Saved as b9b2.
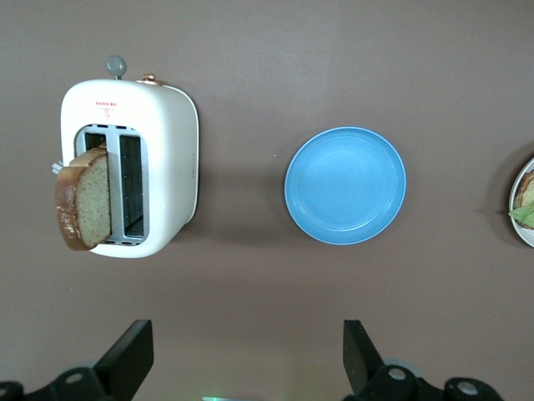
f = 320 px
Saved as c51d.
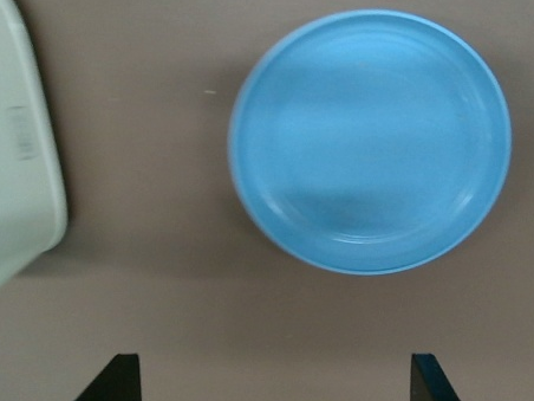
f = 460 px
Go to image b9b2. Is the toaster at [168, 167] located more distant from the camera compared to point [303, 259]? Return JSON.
{"answer": false}

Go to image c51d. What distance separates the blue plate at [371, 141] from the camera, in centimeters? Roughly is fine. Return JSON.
{"answer_cm": 34}

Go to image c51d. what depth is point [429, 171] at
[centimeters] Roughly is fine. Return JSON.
{"answer_cm": 34}

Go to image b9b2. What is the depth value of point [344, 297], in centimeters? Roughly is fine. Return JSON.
{"answer_cm": 61}

